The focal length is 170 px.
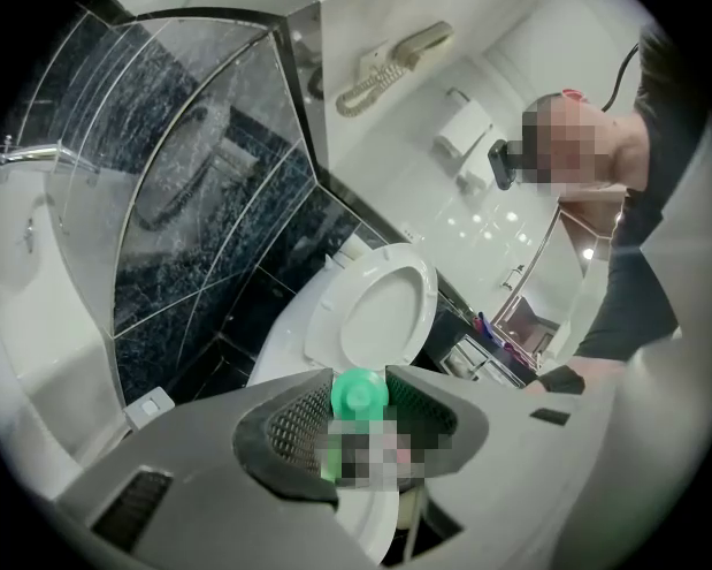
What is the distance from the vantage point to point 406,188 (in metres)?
0.641

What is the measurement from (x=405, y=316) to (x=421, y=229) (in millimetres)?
396

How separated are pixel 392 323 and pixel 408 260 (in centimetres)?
19.8

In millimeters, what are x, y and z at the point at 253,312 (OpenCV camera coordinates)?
(-459, 126, 711)

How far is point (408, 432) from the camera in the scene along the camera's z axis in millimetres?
85

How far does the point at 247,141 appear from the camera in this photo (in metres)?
0.170

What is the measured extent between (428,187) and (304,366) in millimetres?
813

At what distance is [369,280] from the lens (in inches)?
17.59

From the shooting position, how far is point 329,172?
0.593 m

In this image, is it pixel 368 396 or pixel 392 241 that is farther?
pixel 392 241

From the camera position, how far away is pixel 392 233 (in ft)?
2.257

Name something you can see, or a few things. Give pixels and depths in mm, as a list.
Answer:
- green cap (361, 395): 96 mm

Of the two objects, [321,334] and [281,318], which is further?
[281,318]

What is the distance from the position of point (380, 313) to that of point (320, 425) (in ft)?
1.450

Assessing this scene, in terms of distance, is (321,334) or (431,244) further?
(431,244)

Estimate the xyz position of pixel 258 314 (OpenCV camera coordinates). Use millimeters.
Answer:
(-439, 137, 716)

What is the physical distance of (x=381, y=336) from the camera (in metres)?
0.520

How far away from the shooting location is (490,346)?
1.728 feet
